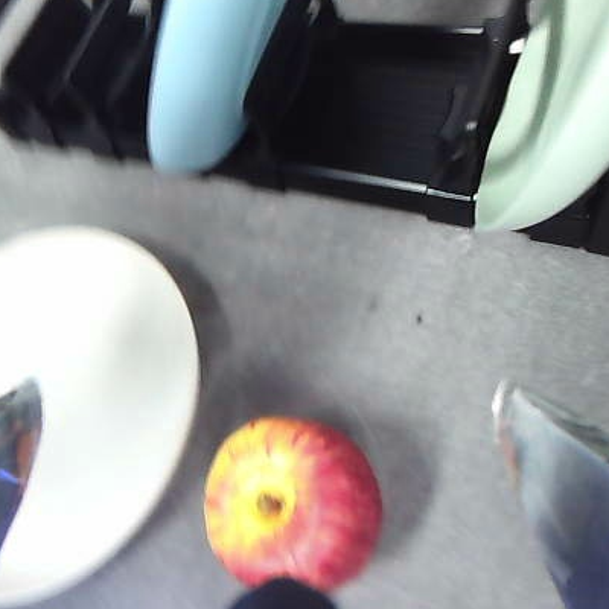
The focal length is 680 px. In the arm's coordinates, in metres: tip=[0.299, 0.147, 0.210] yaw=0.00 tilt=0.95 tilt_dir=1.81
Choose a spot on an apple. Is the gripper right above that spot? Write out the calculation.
Apple: pixel (293, 507)
Going straight down, the gripper lands at: (409, 556)
Offset right in the image ≈ -0.035 m
Offset up in the image ≈ 0.010 m
Image right, in the arm's axes = (cos(yaw), sin(yaw)) = (cos(0.00), sin(0.00)) = (1.000, 0.000)
Image up, in the arm's axes = (-sin(yaw), cos(yaw)) = (0.000, 1.000)
Move = offset right * image right + offset up * image up = -0.035 * (1.000, 0.000) + 0.010 * (0.000, 1.000) = (-0.035, 0.010) m
Target = tip + move = (0.299, 0.147) + (-0.035, 0.010) = (0.264, 0.157) m
Distance to move = sqrt((-0.035)^2 + 0.010^2) = 0.036 m
Lined up (within 0.02 m)? 0.036 >= 0.02, so no
